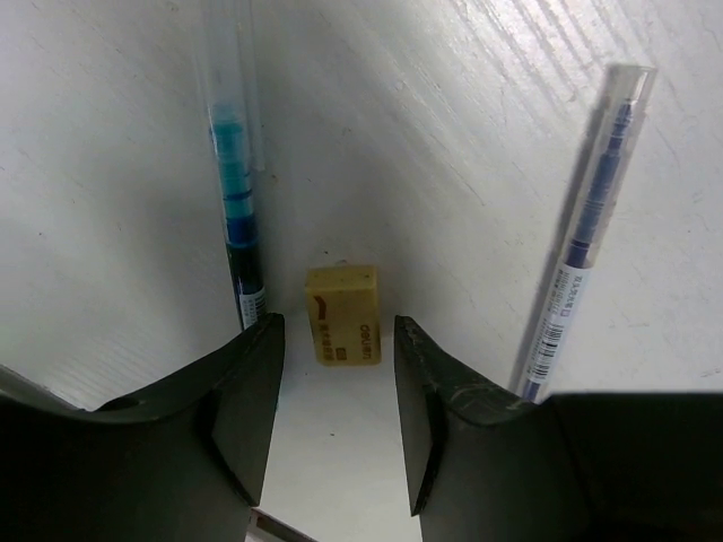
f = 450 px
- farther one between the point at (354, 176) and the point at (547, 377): The point at (547, 377).
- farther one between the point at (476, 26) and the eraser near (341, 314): The eraser near (341, 314).
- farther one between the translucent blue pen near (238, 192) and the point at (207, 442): The translucent blue pen near (238, 192).
